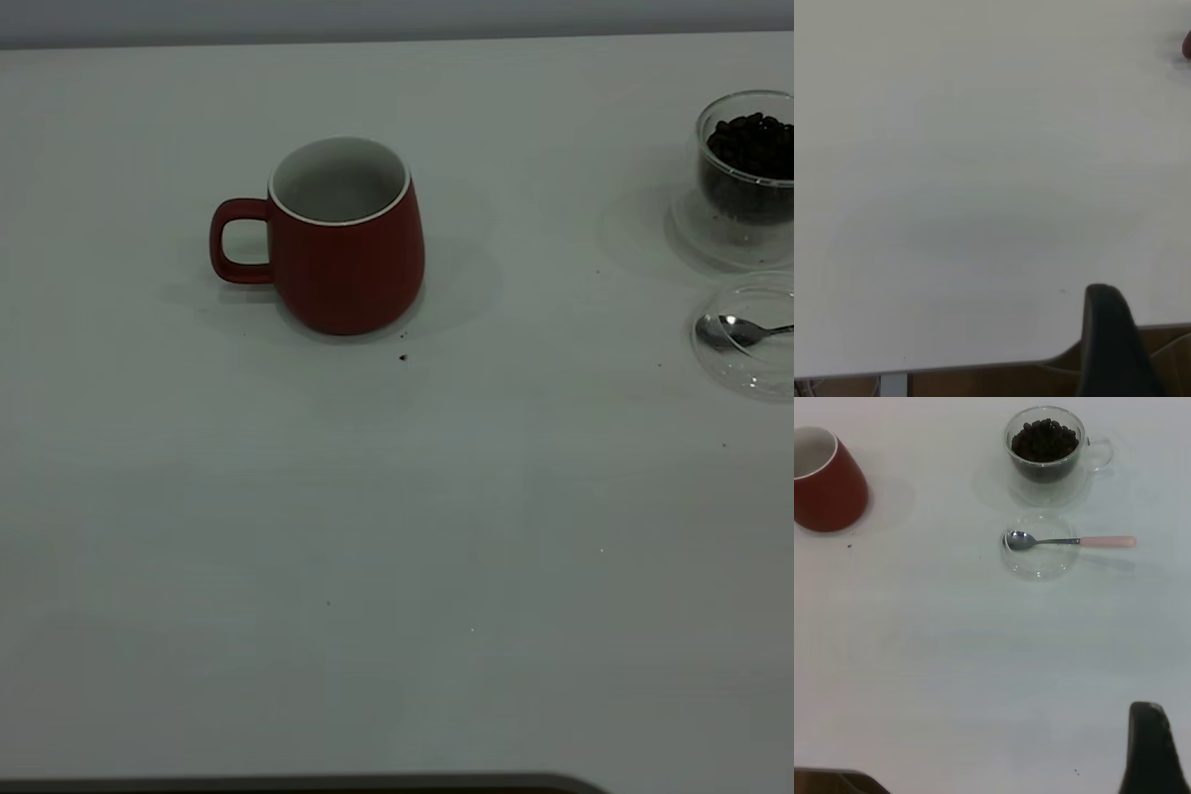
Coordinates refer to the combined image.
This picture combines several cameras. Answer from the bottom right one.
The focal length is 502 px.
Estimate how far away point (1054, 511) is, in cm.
57.9
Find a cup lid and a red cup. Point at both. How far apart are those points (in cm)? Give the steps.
Cup lid: at (1038, 566), depth ≈ 54.2 cm
Red cup: at (823, 484), depth ≈ 50.5 cm
Gap in the image plane ≈ 22.6 cm
Depth gap = 54.2 − 50.5 = 3.7 cm
Total distance = √(gap in the image plane² + depth gap²) = √(22.6² + 3.7²) = 22.9 cm
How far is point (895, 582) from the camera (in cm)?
53.7
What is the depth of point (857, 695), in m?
0.48
